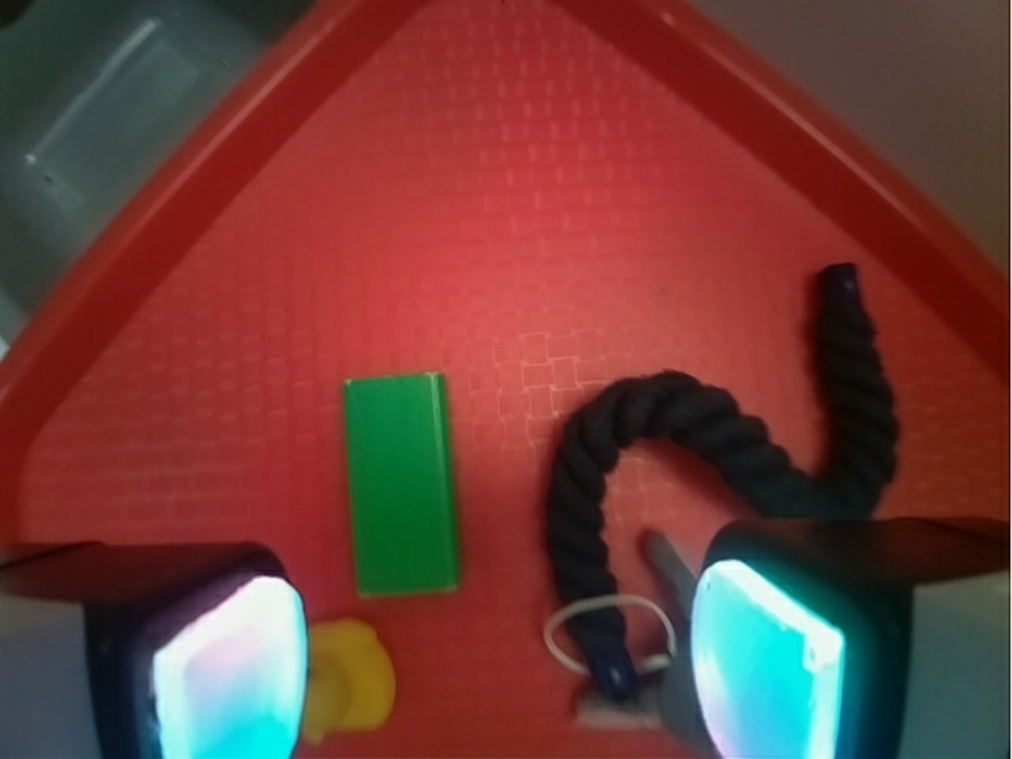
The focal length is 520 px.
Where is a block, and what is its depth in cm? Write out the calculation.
Location: (399, 483)
Edges: (393, 377), (410, 593)
Span in the image = √((410 − 393)² + (593 − 377)²) = 217 px
True span ≈ 6.2 cm
Distance = focal length × true span ÷ span in the image = 520 × 6.2 ÷ 217 = 14.9 cm
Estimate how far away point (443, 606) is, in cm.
16.1
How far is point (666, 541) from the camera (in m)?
0.157
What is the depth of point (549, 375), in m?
0.168
